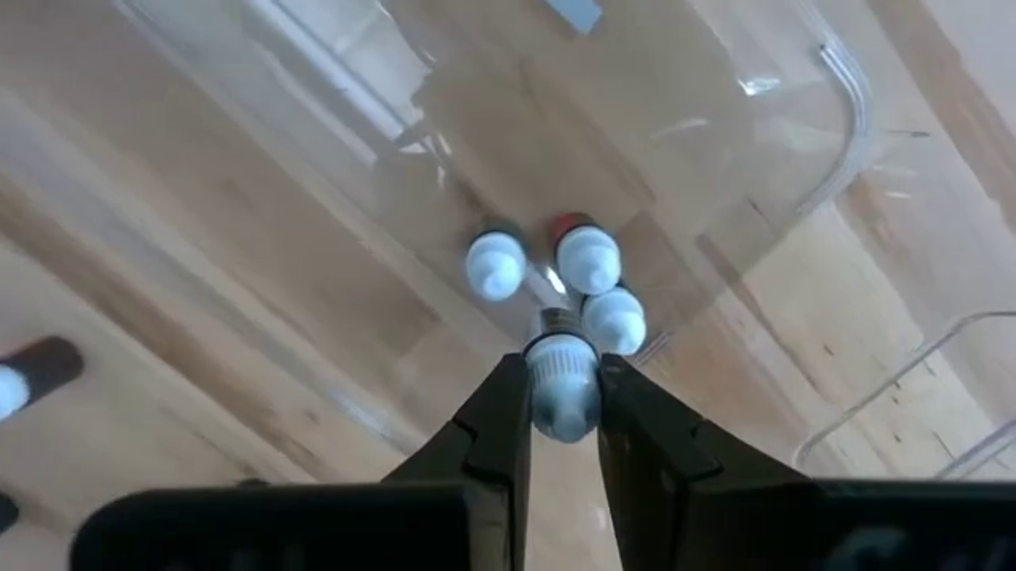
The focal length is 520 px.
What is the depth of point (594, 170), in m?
0.179
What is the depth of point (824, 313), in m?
0.197
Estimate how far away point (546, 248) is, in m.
0.186
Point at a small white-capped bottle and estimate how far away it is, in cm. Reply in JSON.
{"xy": [588, 252], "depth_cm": 14.9}
